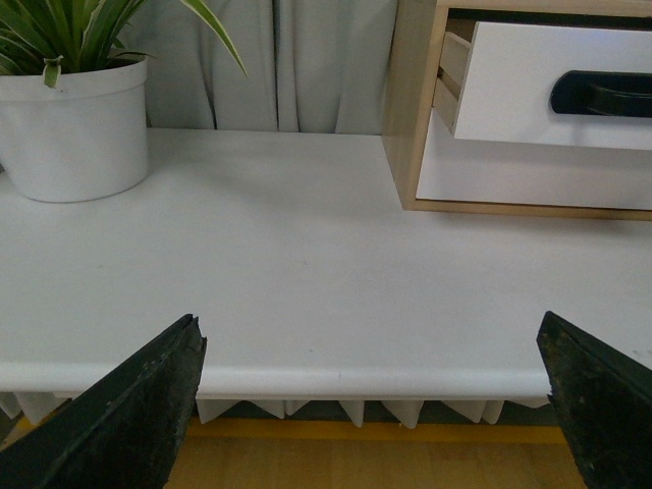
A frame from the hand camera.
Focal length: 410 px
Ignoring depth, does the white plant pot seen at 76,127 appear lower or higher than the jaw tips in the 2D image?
higher
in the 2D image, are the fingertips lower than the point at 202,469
no
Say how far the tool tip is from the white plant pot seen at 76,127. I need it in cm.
41.4 centimeters
